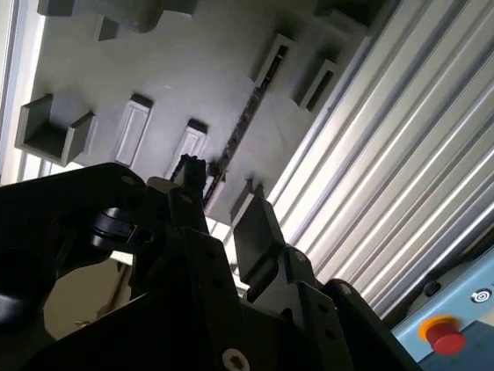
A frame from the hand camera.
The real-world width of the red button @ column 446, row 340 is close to 27 mm.
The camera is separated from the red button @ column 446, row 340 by 311 mm.
